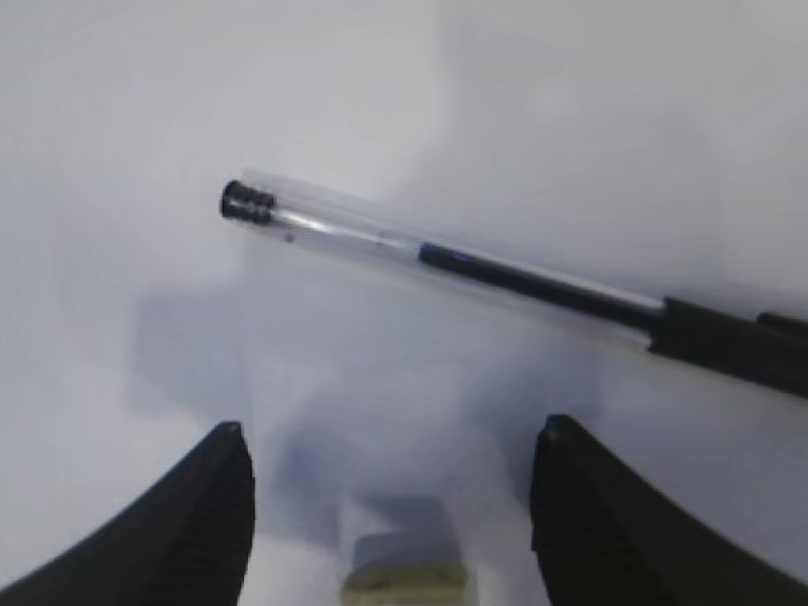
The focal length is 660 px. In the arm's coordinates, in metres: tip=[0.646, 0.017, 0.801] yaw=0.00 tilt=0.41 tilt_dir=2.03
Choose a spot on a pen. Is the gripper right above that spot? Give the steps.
Pen: at (500, 278)
Spot straight below the gripper: (394, 428)
Error right in the image ≈ 0.020 m
Error up in the image ≈ 0.029 m
Image right, in the arm's axes = (cos(yaw), sin(yaw)) = (cos(0.00), sin(0.00)) = (1.000, 0.000)
Image up, in the arm's axes = (-sin(yaw), cos(yaw)) = (0.000, 1.000)
Move = error right × image right + error up × image up = 0.020 × (1.000, 0.000) + 0.029 × (0.000, 1.000) = (0.020, 0.029) m
Target = tip + move = (0.646, 0.017) + (0.020, 0.029) = (0.666, 0.046) m
Length of the move = √(0.020² + 0.029²) = 0.035 m
Lined up (within 0.02 m)? 0.035 ≥ 0.02, so no
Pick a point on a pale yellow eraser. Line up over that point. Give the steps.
Pale yellow eraser: at (406, 602)
Spot straight below the gripper: (394, 428)
Error right in the image ≈ 0.004 m
Error up in the image ≈ -0.026 m
Image right, in the arm's axes = (cos(yaw), sin(yaw)) = (cos(0.00), sin(0.00)) = (1.000, 0.000)
Image up, in the arm's axes = (-sin(yaw), cos(yaw)) = (0.000, 1.000)
Move = error right × image right + error up × image up = 0.004 × (1.000, 0.000) + (-0.026) × (0.000, 1.000) = (0.004, -0.026) m
Target = tip + move = (0.646, 0.017) + (0.004, -0.026) = (0.650, -0.009) m
Length of the move = √(0.004² + (-0.026)²) = 0.026 m
Lined up already (within 0.02 m)? 0.026 ≥ 0.02, so no
